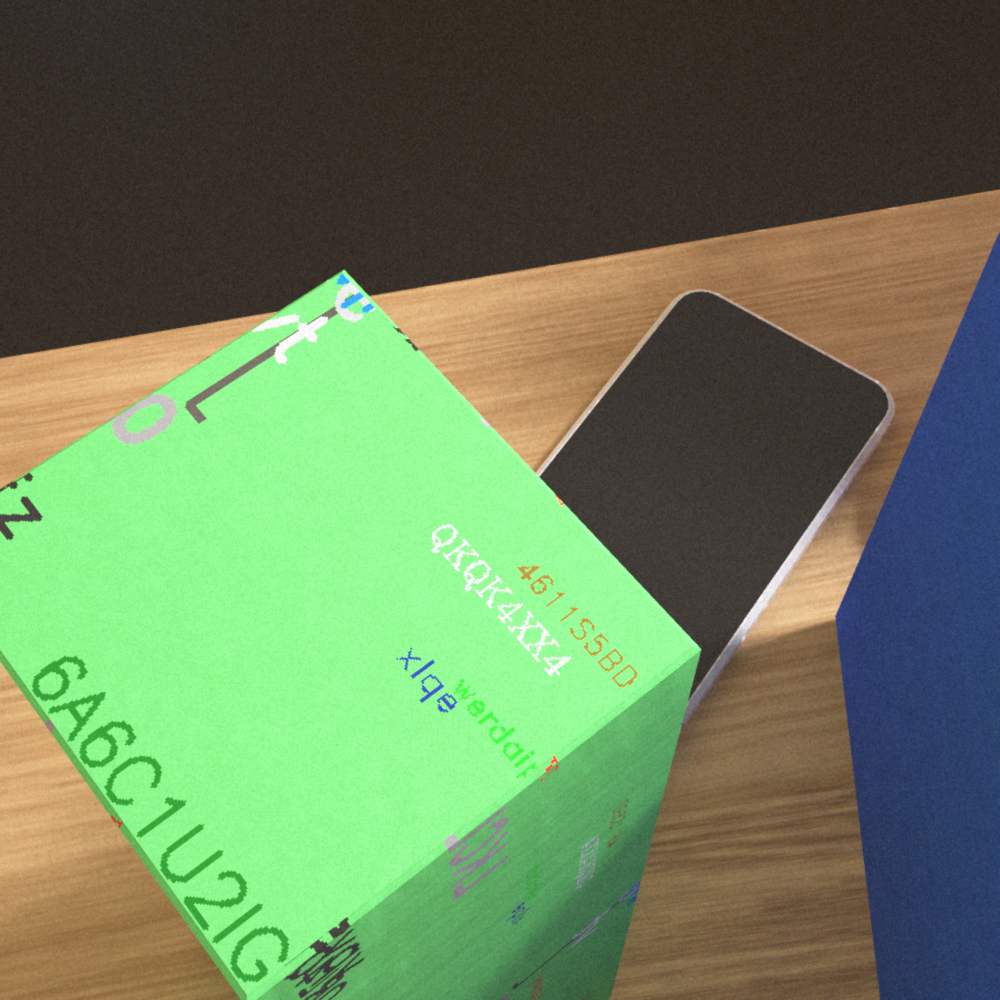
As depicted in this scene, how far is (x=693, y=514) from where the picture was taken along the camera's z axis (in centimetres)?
42.2

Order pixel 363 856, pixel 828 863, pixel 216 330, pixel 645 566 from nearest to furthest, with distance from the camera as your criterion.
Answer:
pixel 363 856, pixel 828 863, pixel 645 566, pixel 216 330

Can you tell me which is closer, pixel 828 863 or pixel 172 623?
pixel 172 623

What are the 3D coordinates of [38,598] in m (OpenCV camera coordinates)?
(-0.055, 0.012, 0.193)

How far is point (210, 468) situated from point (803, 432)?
260mm

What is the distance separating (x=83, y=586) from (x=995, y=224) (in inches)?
14.01

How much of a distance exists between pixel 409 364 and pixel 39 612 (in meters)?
0.056

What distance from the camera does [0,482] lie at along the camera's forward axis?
43.7 cm

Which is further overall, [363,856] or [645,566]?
[645,566]

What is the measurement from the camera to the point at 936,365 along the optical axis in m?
0.453

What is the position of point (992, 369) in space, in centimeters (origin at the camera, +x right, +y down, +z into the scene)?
(8.5, -2.3, 27.9)

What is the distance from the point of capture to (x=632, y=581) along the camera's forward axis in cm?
19.4

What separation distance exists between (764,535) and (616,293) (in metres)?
0.090

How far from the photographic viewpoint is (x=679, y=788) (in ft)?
1.296

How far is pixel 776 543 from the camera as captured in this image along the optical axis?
0.417 metres

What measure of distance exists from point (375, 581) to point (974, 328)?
144 mm

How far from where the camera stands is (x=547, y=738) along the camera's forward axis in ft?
0.605

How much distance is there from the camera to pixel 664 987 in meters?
0.371

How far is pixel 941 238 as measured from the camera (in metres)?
0.474

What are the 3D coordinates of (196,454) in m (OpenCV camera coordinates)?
(-0.038, -0.006, 0.203)

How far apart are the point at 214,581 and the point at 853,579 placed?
232 millimetres

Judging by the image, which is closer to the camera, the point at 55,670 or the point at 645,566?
the point at 55,670

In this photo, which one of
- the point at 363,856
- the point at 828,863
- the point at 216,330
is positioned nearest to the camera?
the point at 363,856
